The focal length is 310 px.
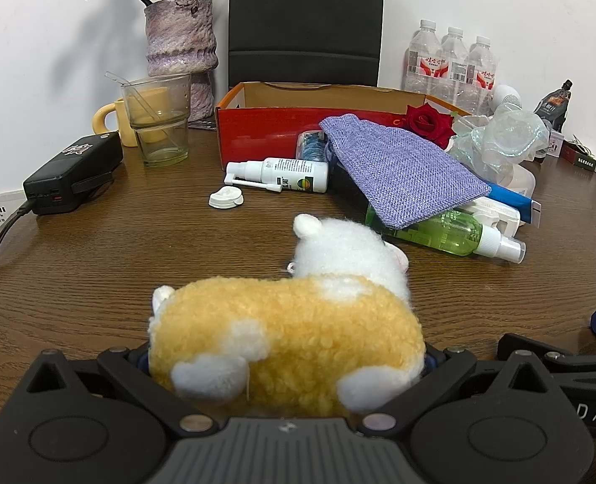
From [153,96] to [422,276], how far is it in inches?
12.17

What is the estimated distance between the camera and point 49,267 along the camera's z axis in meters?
0.189

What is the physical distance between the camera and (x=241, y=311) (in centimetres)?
9.1

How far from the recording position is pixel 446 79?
51.9 centimetres

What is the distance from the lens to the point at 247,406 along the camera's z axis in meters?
0.084

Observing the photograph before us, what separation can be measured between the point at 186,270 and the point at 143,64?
0.572 m

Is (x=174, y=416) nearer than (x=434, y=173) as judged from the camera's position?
Yes

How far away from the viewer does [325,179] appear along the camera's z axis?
0.271m

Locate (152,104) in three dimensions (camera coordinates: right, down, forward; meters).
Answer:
(-0.155, -0.151, 0.291)

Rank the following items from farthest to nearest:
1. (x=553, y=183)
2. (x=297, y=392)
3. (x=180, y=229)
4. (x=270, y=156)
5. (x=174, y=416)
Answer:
(x=553, y=183) → (x=270, y=156) → (x=180, y=229) → (x=297, y=392) → (x=174, y=416)

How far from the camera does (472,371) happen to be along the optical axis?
8.0 cm

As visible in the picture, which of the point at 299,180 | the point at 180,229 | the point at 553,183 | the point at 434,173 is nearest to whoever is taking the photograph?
the point at 434,173

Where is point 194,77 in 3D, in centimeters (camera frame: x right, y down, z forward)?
(-17.8, -29.0, 47.4)

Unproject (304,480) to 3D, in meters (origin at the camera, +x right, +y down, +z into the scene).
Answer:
(0.001, 0.040, 0.042)

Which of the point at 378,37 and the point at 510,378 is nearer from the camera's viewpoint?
the point at 510,378

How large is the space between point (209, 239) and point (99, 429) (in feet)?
0.601

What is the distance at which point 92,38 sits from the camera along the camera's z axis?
18.57 inches

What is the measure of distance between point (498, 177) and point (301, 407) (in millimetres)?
257

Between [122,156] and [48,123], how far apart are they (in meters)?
0.491

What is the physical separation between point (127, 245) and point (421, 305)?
0.693ft

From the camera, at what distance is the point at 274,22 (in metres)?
0.413

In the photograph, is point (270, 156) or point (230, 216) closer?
point (230, 216)

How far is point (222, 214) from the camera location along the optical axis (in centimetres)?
25.2
